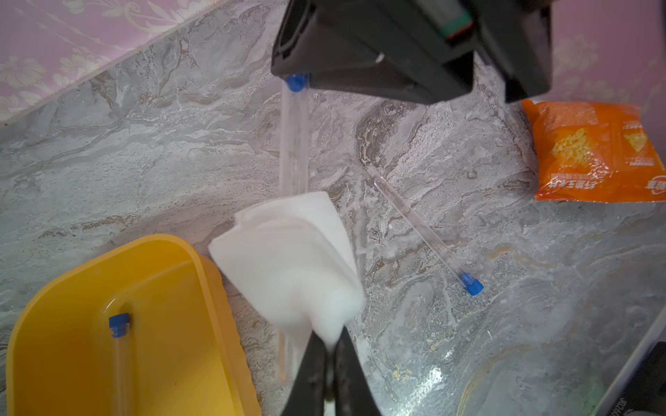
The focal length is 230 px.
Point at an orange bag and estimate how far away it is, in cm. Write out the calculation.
Location: (600, 163)
Opposite edges: (592, 201), (595, 102)
Size in pixels = sqrt((595 - 592)^2 + (201 - 102)^2) = 99 px
Actual size ≈ 10.8 cm
Depth = focal length * actual size / size in pixels = 230 * 10.8 / 99 = 25.1 cm
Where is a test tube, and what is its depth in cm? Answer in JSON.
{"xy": [452, 262], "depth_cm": 26.2}
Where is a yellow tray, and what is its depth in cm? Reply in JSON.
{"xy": [151, 279], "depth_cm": 26.3}
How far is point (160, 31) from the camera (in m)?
0.39
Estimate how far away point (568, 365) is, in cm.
23.2
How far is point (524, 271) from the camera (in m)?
0.26
